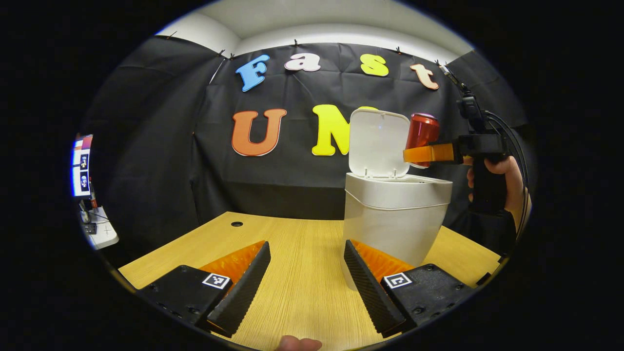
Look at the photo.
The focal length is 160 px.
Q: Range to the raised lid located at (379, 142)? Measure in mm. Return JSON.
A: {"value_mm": 355}
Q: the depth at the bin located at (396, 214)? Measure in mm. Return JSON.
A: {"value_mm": 192}
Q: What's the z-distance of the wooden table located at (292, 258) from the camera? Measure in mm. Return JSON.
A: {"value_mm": 376}
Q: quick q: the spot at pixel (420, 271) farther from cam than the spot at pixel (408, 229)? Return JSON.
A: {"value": false}
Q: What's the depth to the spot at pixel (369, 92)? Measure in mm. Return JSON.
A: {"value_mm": 669}
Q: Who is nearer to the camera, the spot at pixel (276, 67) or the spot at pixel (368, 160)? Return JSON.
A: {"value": "spot at pixel (368, 160)"}
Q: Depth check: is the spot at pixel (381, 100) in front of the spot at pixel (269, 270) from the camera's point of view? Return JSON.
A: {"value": false}
